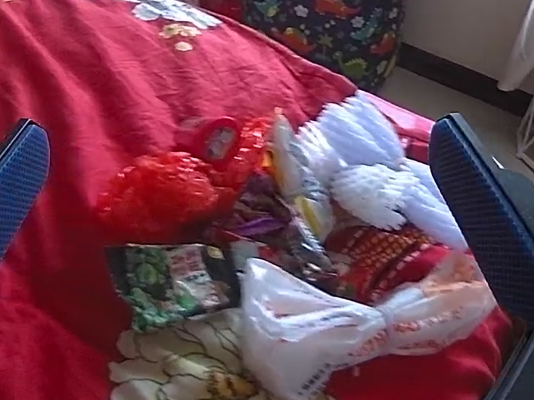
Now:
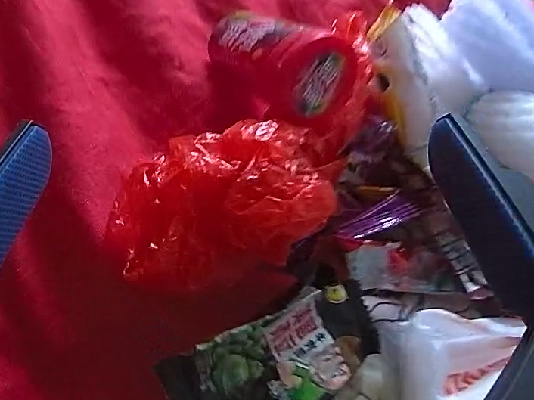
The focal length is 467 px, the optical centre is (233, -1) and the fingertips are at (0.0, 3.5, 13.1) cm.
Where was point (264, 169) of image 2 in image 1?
[177, 170]
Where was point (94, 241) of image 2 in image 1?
[86, 206]
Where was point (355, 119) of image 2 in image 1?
[244, 169]
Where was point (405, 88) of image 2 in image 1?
[283, 160]
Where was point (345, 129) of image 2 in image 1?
[236, 173]
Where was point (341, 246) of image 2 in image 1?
[227, 238]
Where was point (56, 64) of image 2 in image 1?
[80, 128]
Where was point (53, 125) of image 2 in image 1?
[72, 154]
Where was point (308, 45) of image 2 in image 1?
[213, 124]
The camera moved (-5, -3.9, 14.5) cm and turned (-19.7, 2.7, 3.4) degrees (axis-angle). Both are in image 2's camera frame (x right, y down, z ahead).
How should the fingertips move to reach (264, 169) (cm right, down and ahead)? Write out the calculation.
Same point in image 1: (177, 170)
Lens distortion: small
Without the rotation = (177, 170) rotated by (19.7, -2.7, -3.4) degrees = (164, 6)
Disparity in y = 6 - 169 = -163 px
Pixels from centre = 6 - (-1) = 7 px
Depth = (focal length × move down - pixels from centre × move ahead) / disparity = (467 × (-3.9) - 7 × 14.5) / (-163) = (-1821.3 - 101.5) / (-163) = -1922.8 / (-163) = 11.8 cm
Right of the camera ≈ 0.8 cm
Down from the camera ≈ 4.5 cm
From the fingertips = (right, down, depth) - fingertips = (0.8, 4.5, 11.8) - (0.0, 3.5, 13.1) = (0.8, 1.0, -1.3) cm
If I closed now, would that point be between the fingertips? yes
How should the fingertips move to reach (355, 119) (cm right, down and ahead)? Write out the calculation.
Same point in image 1: (244, 169)
Lens distortion: small
Without the rotation = (244, 169) rotated by (19.7, -2.7, -3.4) degrees = (227, 1)
Disparity in x = 227 - 355 = -128 px
Pixels from centre = 227 - 233 = -6 px
Depth = (focal length × move right - pixels from centre × move ahead) / disparity = (467 × (-5) - (-6) × 14.5) / (-128) = (-2335 - (-87)) / (-128) = -2248 / (-128) = 17.6 cm
Right of the camera ≈ 4.8 cm
Down from the camera ≈ 4.8 cm
From the fingertips = (right, down, depth) - fingertips = (4.8, 4.8, 17.6) - (0.0, 3.5, 13.1) = (4.8, 1.3, 4.5) cm
If I closed now, would that point be between the fingertips? no
